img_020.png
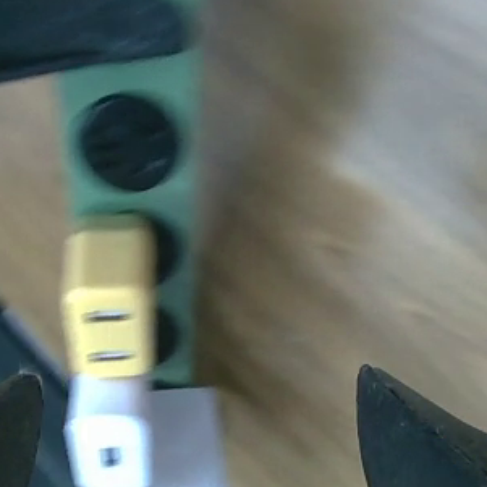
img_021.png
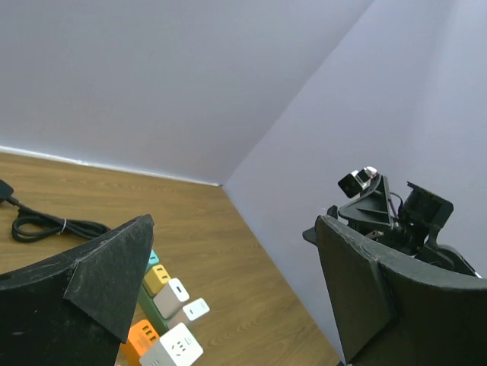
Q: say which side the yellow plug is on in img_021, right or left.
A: left
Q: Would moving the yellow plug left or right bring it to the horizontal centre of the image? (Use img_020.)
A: right
